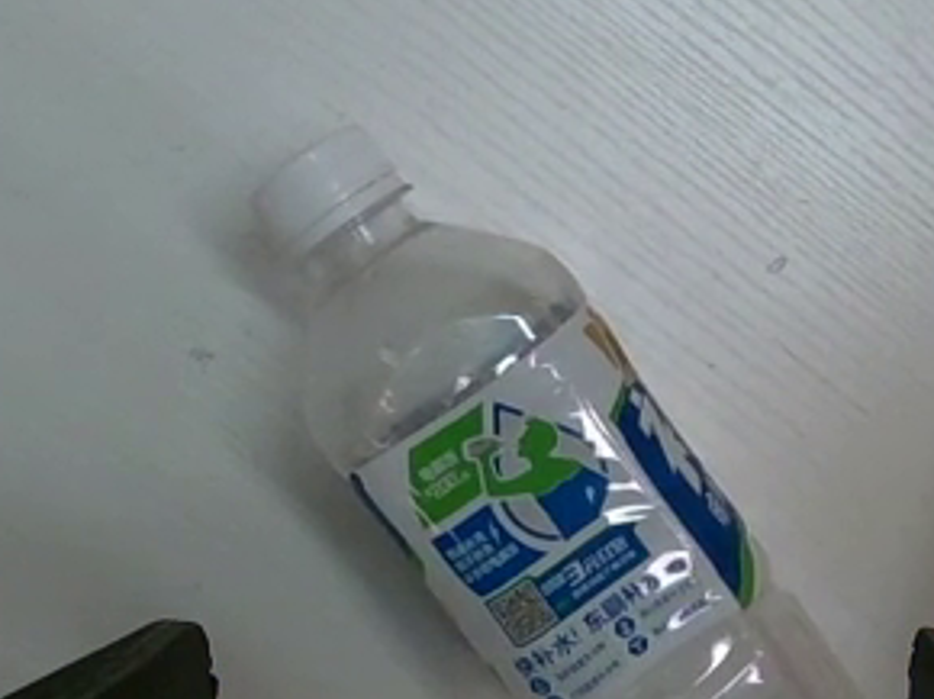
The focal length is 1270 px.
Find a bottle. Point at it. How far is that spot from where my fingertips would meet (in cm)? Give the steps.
Where the fingertips would meet: at (551, 654), depth: about 14.9 cm
Bottle: at (481, 410), depth: about 24.8 cm
Ahead = object depth - fingertip depth = 24.8 - 14.9 = 9.9 cm
Right of the fingertips: about -1.7 cm
Down from the fingertips: about -3.6 cm
Total distance = sqrt(ahead^2 + right^2 + down^2) = sqrt(9.9^2 + (-1.7)^2 + (-3.6)^2) = 10.7 cm
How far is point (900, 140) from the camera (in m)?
0.317
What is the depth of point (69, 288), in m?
0.293
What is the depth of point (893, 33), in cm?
31.2
